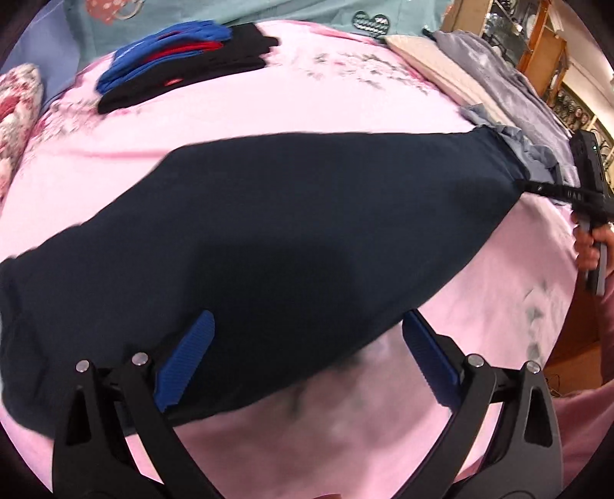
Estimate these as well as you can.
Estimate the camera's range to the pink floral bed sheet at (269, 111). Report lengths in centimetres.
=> 22.6 cm
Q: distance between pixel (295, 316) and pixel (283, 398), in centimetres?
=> 4.0 cm
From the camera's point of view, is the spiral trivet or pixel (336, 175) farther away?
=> I can't tell, because I don't see any spiral trivet.
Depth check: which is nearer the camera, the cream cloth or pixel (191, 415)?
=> pixel (191, 415)
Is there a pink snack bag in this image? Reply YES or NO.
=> NO
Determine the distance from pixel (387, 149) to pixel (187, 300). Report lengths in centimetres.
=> 19.6 cm
